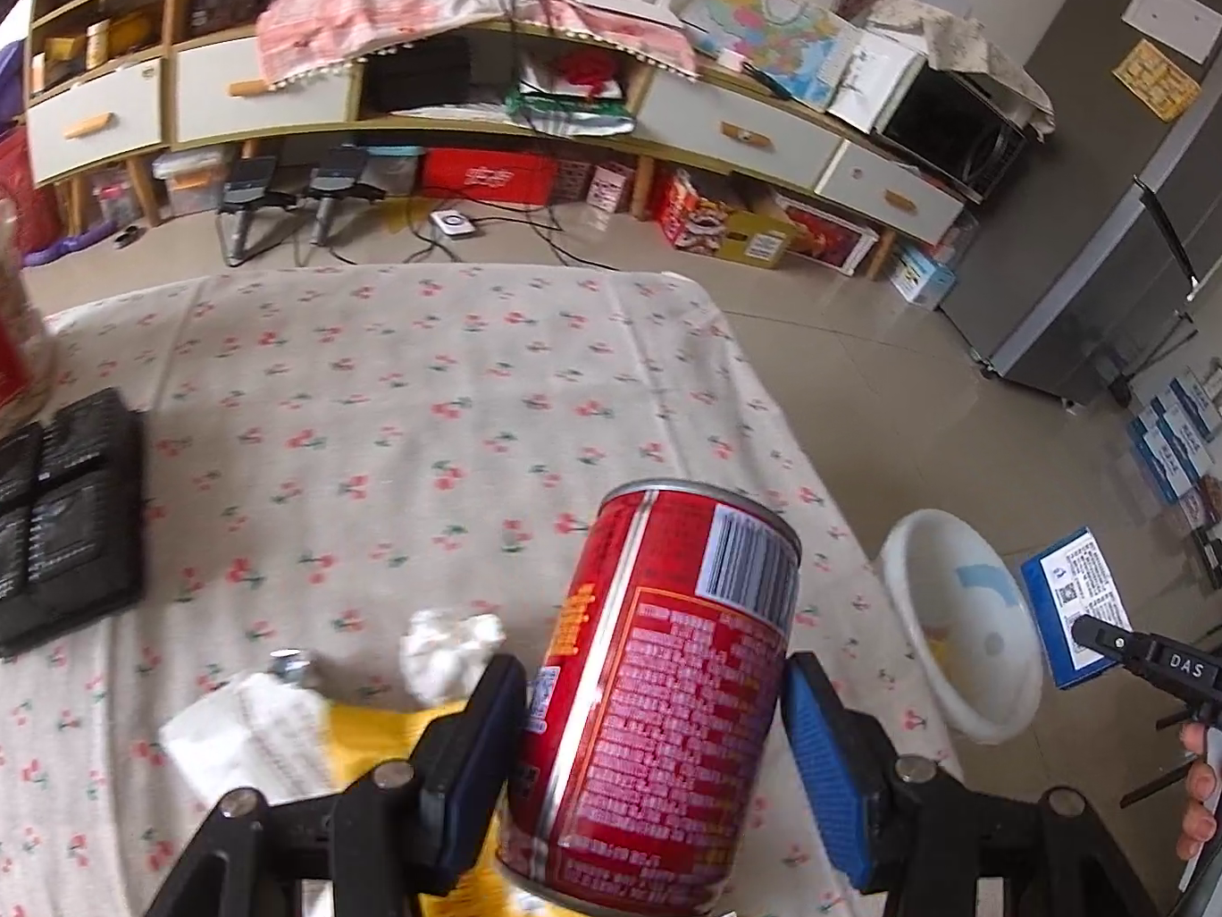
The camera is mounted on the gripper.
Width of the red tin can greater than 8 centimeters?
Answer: no
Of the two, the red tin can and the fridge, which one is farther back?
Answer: the fridge
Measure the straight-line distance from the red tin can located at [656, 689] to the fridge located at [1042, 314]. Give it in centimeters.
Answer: roughly 166.5 centimeters
